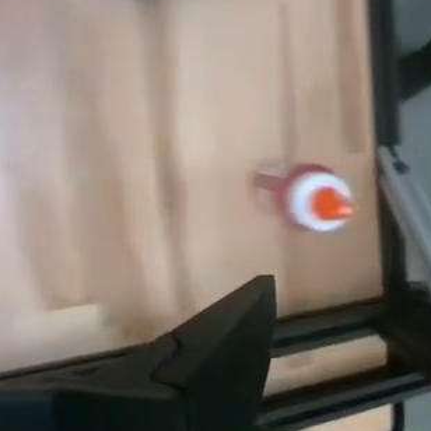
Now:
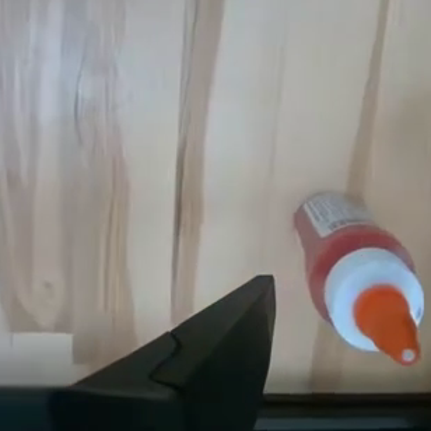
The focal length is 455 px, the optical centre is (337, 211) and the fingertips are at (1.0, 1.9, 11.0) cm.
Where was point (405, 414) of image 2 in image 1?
[360, 311]
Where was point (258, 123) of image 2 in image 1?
[211, 118]
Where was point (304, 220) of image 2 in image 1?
[261, 177]
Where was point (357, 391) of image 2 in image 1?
[321, 306]
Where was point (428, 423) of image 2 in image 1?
[379, 314]
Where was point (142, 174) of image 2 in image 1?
[130, 171]
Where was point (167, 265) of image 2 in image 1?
[163, 236]
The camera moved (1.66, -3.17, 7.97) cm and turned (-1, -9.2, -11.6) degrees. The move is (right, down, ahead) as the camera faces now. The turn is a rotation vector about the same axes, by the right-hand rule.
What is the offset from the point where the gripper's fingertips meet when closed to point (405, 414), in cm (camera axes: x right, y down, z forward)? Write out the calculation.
In image 1: (360, 311)
Lens distortion: small
With the camera's turn undone = (360, 311) rotated by (1, 9.2, 11.6) degrees = (413, 314)
Disparity in y = 314 - 414 = -100 px
Pixels from centre = 314 - 211 = 103 px
Depth = (focal length × move down - pixels from centre × move ahead) / disparity = (455 × (-3.17) - 103 × 7.97) / (-100) = (-1442.35 - 820.91) / (-100) = -2263.26 / (-100) = 22.6 cm
Right of the camera = (x - centre x) × depth / focal length = (405 - 337) × 22.6 / 455 = 3.4 cm
Down from the camera = (y - centre y) × depth / focal length = (414 - 211) × 22.6 / 455 = 10.1 cm
From the fingertips = (right, down, depth) - fingertips = (3.4, 10.1, 22.6) - (1.0, 1.9, 11.0) = (2.4, 8.2, 11.6) cm
Between the fingers? no
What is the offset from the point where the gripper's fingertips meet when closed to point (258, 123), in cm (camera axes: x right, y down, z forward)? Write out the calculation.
In image 1: (211, 118)
Lens distortion: small
With the camera's turn undone = (211, 118) rotated by (1, 9.2, 11.6) degrees = (307, 97)
Disparity in x = 307 - 258 = 49 px
Pixels from centre = 307 - 337 = -30 px
Depth = (focal length × move right - pixels from centre × move ahead) / disparity = (455 × 1.66 - (-30) × 7.97) / 49 = (755.3 - (-239.1)) / 49 = 994.4 / 49 = 20.3 cm
Right of the camera = (x - centre x) × depth / focal length = (258 - 337) × 20.3 / 455 = -3.5 cm
Down from the camera = (y - centre y) × depth / focal length = (123 - 211) × 20.3 / 455 = -3.9 cm
From the fingertips = (right, down, depth) - fingertips = (-3.5, -3.9, 20.3) - (1.0, 1.9, 11.0) = (-4.5, -5.8, 9.3) cm
Between the fingers? no
